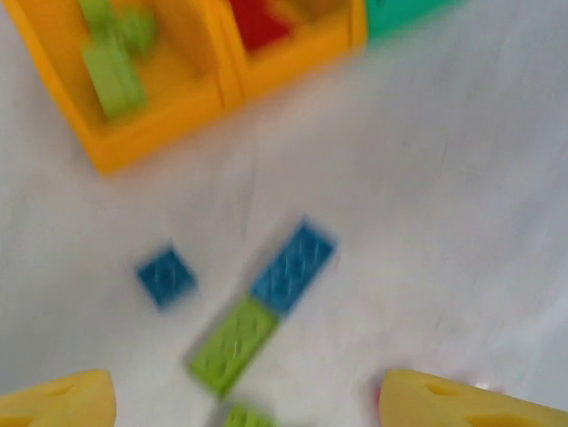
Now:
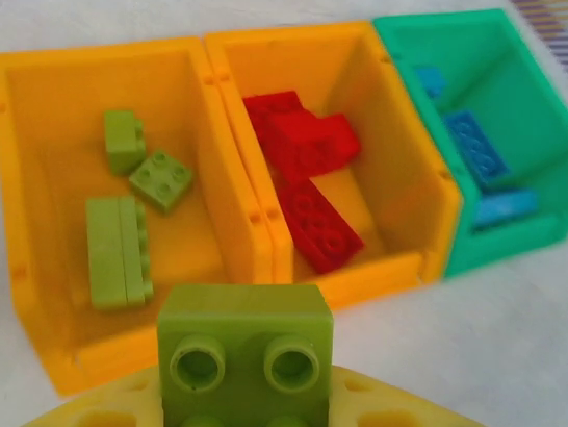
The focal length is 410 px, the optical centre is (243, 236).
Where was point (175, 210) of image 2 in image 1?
[152, 57]
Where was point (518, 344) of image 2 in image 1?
[453, 85]
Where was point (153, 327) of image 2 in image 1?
[154, 109]
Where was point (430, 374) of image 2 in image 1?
[384, 120]
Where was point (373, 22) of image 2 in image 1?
out of view
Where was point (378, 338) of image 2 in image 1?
[335, 106]
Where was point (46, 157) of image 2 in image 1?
[44, 44]
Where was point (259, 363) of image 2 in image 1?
moved
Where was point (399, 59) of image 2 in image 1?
out of view
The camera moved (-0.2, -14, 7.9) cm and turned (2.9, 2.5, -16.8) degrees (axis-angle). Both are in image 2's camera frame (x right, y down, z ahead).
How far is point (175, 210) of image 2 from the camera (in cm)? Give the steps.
Same point in image 1: (152, 57)
Lens distortion: small
With the camera's turn undone = (152, 57) rotated by (-2.9, -2.5, 16.8) degrees = (188, 59)
Parallax in y = 59 - 210 = -151 px
Pixels from centre = 59 - 236 = -177 px
Depth = (focal length * move down - pixels from centre * move ahead) / parallax = (410 * (-14) - (-177) * 7.9) / (-151) = (-5740 - (-1398.3)) / (-151) = -4341.7 / (-151) = 28.8 cm
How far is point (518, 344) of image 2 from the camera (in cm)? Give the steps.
Same point in image 1: (453, 85)
Lens distortion: small
With the camera's turn undone = (453, 85) rotated by (-2.9, -2.5, 16.8) degrees = (459, 173)
Parallax in y = 173 - 344 = -171 px
Pixels from centre = 173 - 236 = -63 px
Depth = (focal length * move down - pixels from centre * move ahead) / parallax = (410 * (-14) - (-63) * 7.9) / (-171) = (-5740 - (-497.7)) / (-171) = -5242.3 / (-171) = 30.7 cm
